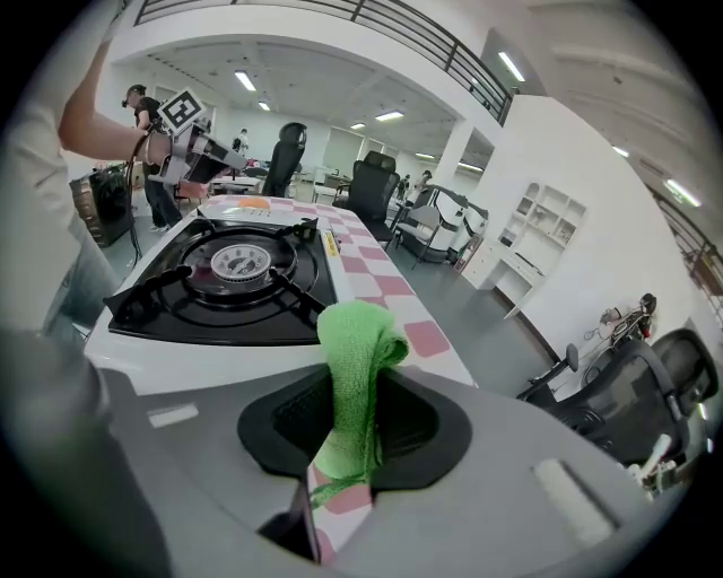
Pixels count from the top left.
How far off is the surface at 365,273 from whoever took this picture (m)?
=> 0.38 m
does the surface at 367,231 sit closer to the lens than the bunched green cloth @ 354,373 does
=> No
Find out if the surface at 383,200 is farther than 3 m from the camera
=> No
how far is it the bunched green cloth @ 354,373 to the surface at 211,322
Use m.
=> 0.12 m
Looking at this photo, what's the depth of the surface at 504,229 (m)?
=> 2.20 m
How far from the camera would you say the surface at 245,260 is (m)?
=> 0.18 m
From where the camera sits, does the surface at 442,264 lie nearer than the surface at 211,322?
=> No
